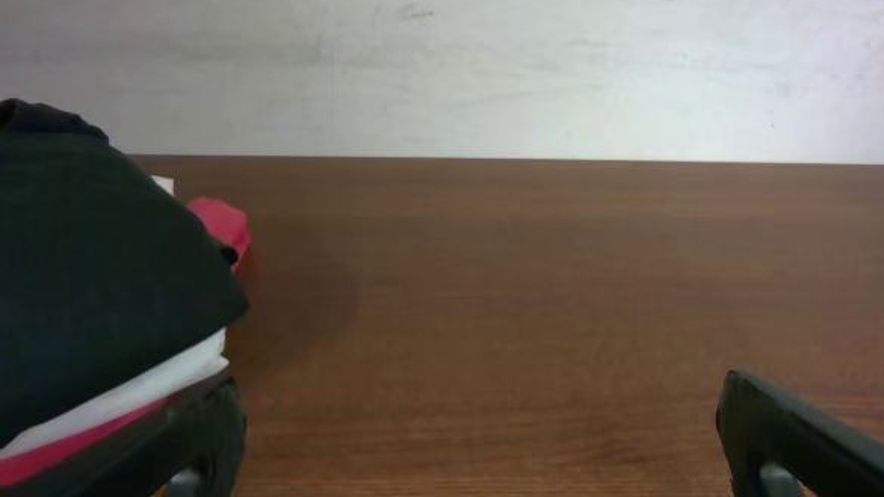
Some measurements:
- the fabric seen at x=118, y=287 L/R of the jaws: left
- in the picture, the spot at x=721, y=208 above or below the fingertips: above
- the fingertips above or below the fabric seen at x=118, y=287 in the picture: below
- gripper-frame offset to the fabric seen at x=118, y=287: left: 0.176 m, then down: 0.057 m, then forward: 0.125 m
